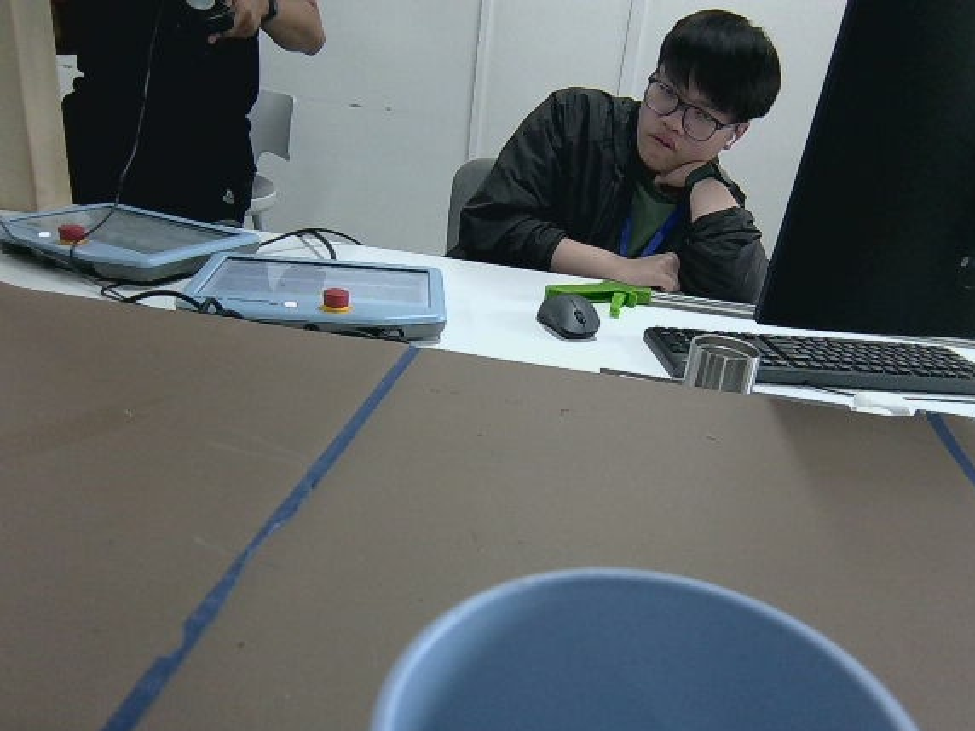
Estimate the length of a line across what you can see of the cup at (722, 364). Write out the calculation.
Actual span ≈ 5.6 cm
Opposite edges: (687, 357), (755, 371)
Span in the image = √((755 − 687)² + (371 − 357)²) = 69 px
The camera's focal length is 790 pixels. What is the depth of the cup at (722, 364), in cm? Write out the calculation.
Depth = focal length × actual span / span in the image = 790 × 5.6 / 69 = 64.1 cm
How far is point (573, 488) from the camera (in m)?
0.451
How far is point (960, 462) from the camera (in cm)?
54.8
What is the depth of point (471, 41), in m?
2.270
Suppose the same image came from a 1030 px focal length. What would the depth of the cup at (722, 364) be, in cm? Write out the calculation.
Depth = focal length × actual span / span in the image = 1030 × 5.6 / 69 = 83.6 cm
